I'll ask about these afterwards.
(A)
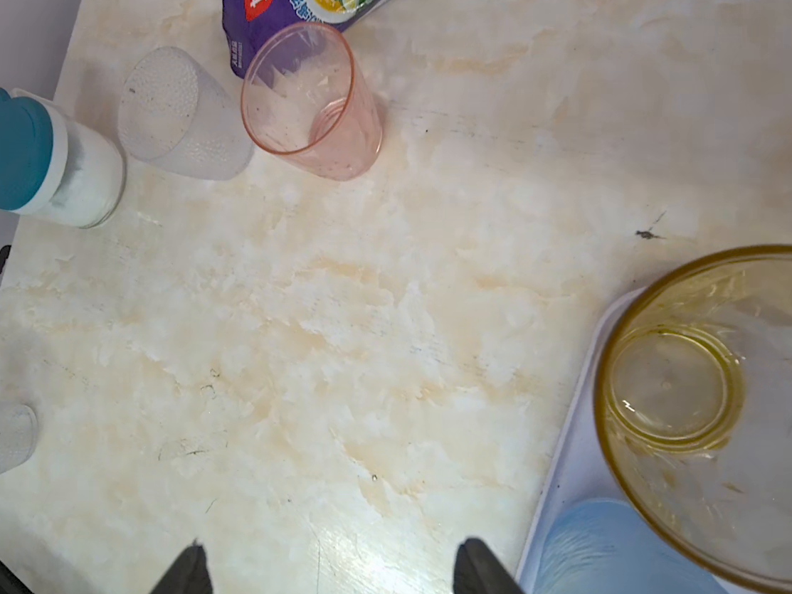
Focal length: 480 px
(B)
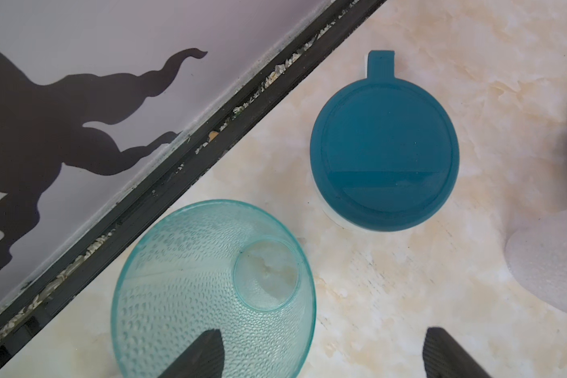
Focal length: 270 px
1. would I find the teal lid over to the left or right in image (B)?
Right.
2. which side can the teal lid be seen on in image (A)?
Left.
